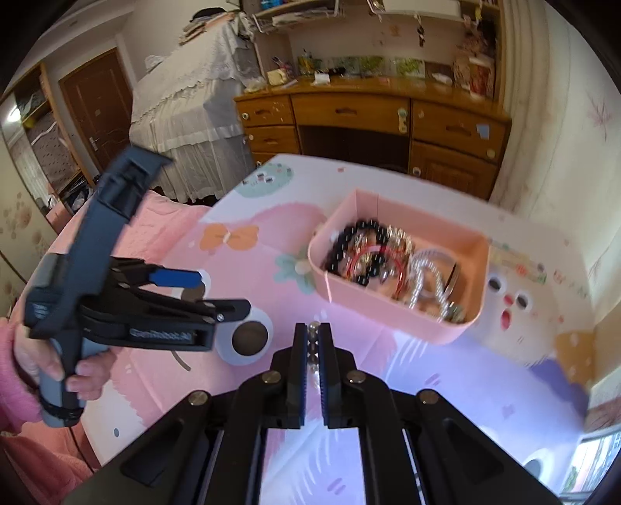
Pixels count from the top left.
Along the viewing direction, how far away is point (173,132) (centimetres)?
Around 113cm.
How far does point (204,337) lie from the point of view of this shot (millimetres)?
Its depth is about 120mm.
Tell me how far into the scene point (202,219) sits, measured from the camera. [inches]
That's 15in.
